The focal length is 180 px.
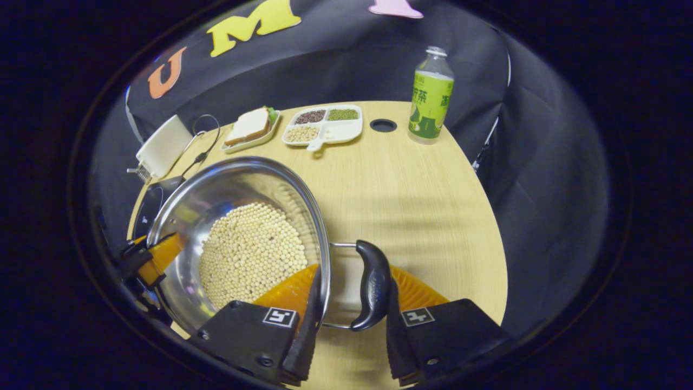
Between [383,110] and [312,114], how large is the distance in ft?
0.58

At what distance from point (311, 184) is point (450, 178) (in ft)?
0.72

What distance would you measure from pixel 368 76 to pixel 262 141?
41.6 centimetres

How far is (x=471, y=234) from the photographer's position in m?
0.18

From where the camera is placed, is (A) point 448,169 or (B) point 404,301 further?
(A) point 448,169

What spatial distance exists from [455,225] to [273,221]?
0.24 m

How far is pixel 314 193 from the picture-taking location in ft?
0.83

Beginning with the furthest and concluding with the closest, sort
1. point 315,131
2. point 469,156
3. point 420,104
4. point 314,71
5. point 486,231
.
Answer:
point 469,156 → point 314,71 → point 315,131 → point 420,104 → point 486,231

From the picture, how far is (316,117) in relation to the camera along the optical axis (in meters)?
0.36

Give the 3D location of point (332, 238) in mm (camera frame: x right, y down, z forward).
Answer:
(-20, 54, 208)

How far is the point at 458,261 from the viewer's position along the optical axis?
16.9 cm

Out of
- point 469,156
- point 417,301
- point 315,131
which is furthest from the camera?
point 469,156

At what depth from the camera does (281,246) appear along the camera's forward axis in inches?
7.38

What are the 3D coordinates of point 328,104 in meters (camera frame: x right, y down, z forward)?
(-0.056, -0.307, 0.428)

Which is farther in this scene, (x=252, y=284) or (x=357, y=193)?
(x=357, y=193)

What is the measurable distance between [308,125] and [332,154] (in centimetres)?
11.1

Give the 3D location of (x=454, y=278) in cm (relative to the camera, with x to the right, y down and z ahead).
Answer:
(12.6, 10.6, 15.8)

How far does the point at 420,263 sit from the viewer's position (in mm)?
177

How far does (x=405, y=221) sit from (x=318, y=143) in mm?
203

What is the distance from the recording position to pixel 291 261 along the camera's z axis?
174 mm

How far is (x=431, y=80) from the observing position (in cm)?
16.8

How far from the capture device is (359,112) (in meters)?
0.35

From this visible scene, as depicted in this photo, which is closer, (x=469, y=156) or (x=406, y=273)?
(x=406, y=273)
